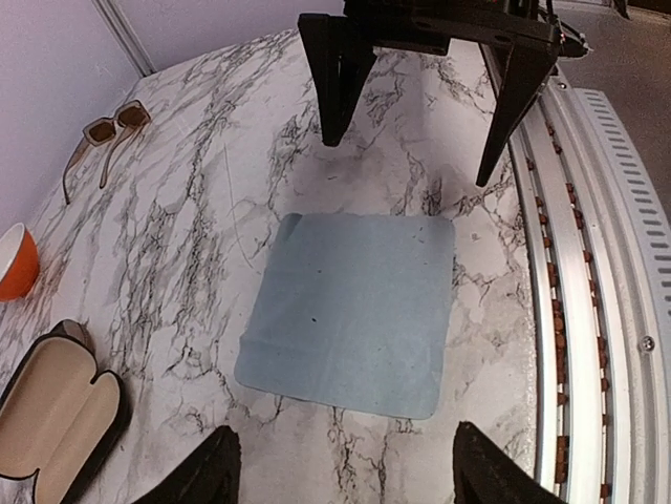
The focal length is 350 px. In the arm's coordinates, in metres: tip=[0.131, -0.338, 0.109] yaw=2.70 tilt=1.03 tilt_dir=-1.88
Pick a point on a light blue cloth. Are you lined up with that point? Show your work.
Light blue cloth: at (348, 328)
Going straight down, the gripper lands at: (387, 453)
Gap right in the picture ≈ -0.020 m
Gap up in the picture ≈ 0.079 m
Picture right, in the arm's axes = (cos(yaw), sin(yaw)) = (cos(2.70), sin(2.70)) = (-0.904, 0.427)
Picture up, in the arm's axes = (-sin(yaw), cos(yaw)) = (-0.427, -0.904)
Move = gap right × picture right + gap up × picture up = -0.020 × (-0.904, 0.427) + 0.079 × (-0.427, -0.904) = (-0.016, -0.080) m
Goal = tip + move = (0.131, -0.338) + (-0.016, -0.080) = (0.115, -0.418) m
Distance to move = √((-0.016)² + (-0.080)²) = 0.082 m
Lined up (within 0.02 m)? 0.082 ≥ 0.02, so no
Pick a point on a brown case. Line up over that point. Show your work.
Brown case: at (64, 410)
Going straight down, the gripper lands at: (387, 453)
Gap right in the picture ≈ -0.263 m
Gap up in the picture ≈ 0.009 m
Picture right, in the arm's axes = (cos(yaw), sin(yaw)) = (cos(2.70), sin(2.70)) = (-0.904, 0.427)
Picture up, in the arm's axes = (-sin(yaw), cos(yaw)) = (-0.427, -0.904)
Move = gap right × picture right + gap up × picture up = -0.263 × (-0.904, 0.427) + 0.009 × (-0.427, -0.904) = (0.234, -0.120) m
Goal = tip + move = (0.131, -0.338) + (0.234, -0.120) = (0.365, -0.458) m
Distance to move = √(0.234² + (-0.120)²) = 0.263 m
Lined up to begin with (within 0.02 m)? 0.263 ≥ 0.02, so no
